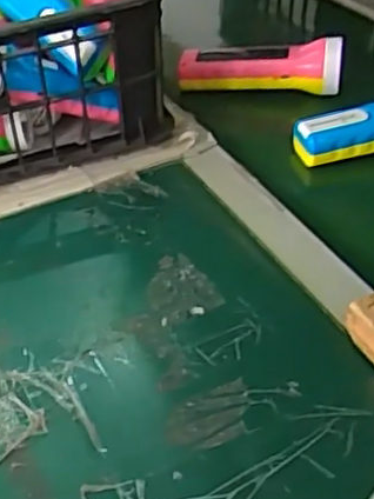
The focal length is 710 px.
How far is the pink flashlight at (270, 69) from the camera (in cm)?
72.1
